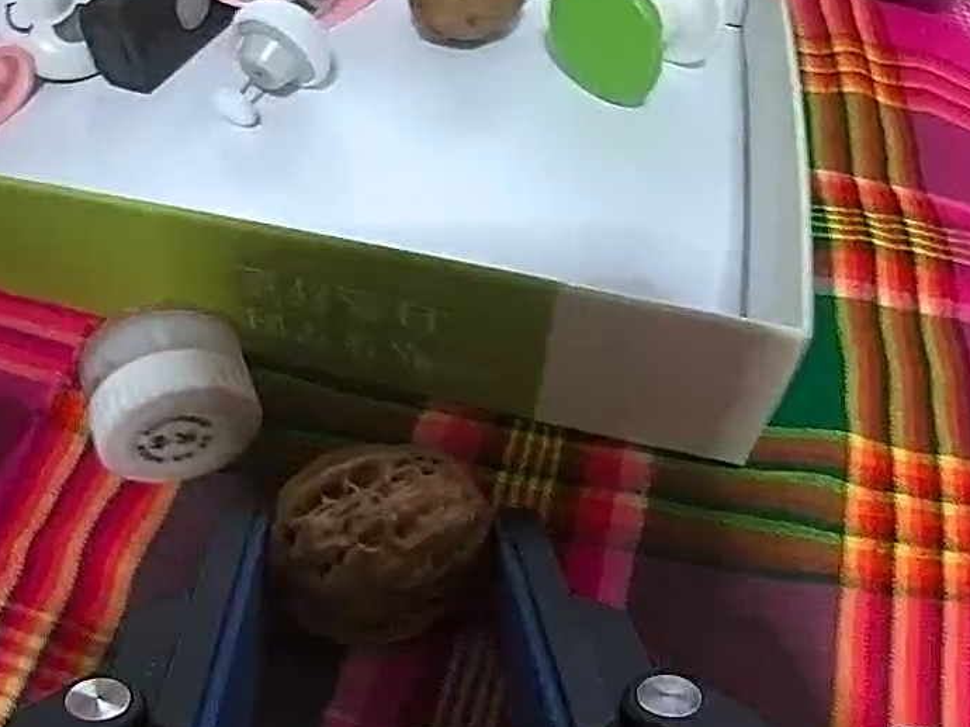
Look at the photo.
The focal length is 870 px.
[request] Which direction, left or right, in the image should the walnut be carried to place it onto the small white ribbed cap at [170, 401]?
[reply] left
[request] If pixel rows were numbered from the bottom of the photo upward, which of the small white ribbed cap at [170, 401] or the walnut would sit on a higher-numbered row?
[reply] the small white ribbed cap
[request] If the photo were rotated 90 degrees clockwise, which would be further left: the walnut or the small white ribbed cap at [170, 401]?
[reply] the walnut
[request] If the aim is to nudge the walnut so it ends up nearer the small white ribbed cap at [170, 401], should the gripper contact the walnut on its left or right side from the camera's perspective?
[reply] right
